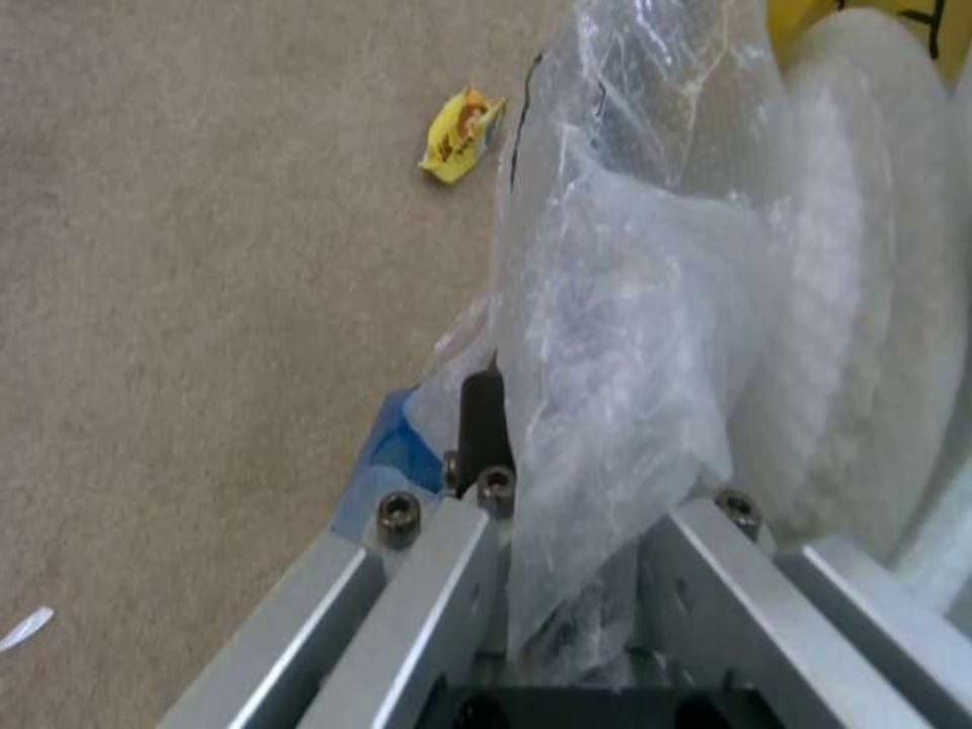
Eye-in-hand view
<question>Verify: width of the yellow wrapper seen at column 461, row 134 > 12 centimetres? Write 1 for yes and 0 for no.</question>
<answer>0</answer>
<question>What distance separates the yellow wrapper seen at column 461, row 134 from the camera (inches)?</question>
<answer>18.5 inches.</answer>
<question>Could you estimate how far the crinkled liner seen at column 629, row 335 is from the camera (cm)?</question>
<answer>9.6 centimetres, roughly.</answer>
